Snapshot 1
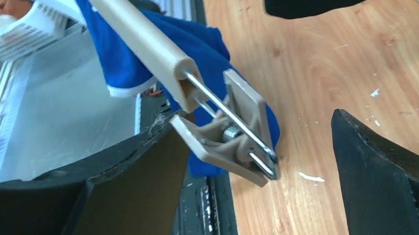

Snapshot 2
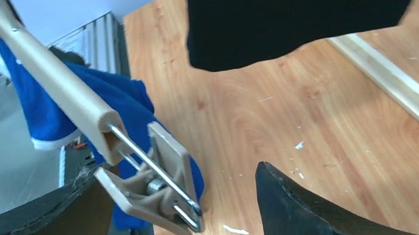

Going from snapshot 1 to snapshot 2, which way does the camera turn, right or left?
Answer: right
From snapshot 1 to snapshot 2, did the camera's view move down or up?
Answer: up
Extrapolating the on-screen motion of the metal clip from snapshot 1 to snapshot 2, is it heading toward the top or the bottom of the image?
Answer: the bottom
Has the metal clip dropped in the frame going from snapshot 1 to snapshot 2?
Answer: yes
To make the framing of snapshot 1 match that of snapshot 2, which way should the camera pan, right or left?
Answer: right
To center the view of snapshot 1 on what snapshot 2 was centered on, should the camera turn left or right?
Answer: right
